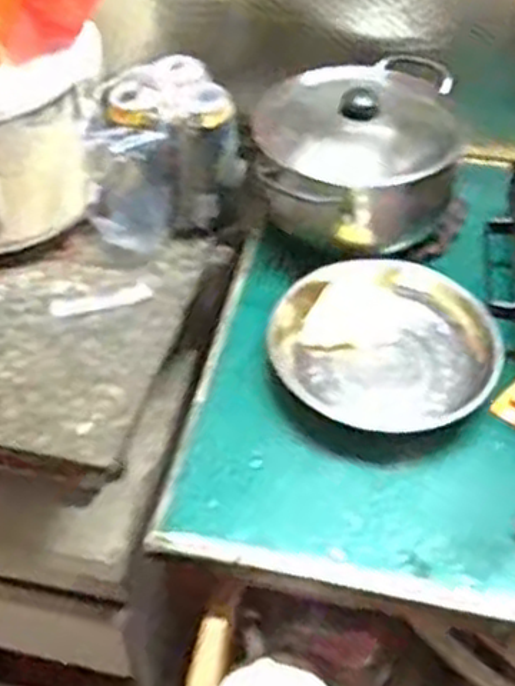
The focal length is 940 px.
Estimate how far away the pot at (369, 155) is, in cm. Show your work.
Opposite edges: (249, 146), (465, 146)
Real span ≈ 23.8 cm
Apparent span = 465 − 249 = 216 px
Depth = focal length × real span ÷ apparent span = 940 × 23.8 ÷ 216 = 103.6 cm
